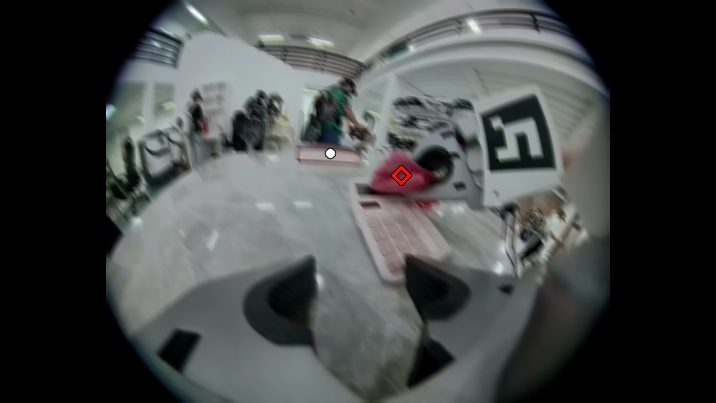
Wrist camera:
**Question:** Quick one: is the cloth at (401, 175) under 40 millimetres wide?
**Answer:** no

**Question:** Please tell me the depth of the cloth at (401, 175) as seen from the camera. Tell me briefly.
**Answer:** 157 millimetres.

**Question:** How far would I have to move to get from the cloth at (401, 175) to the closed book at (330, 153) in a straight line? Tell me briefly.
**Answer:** Roughly 305 millimetres in a straight line.

